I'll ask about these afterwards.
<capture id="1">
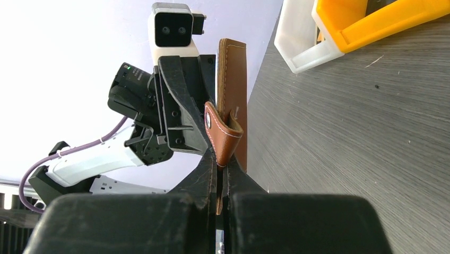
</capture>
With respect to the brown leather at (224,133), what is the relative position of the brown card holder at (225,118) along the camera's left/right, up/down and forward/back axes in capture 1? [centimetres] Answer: 0.1 centimetres to the right; 0.7 centimetres up; 1.0 centimetres forward
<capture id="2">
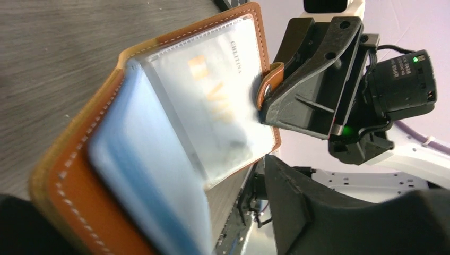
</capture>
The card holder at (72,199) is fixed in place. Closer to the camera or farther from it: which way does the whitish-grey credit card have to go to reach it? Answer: Closer
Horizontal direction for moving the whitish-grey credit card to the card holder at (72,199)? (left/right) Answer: Left
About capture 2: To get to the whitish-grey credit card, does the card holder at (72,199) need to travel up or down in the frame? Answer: Up
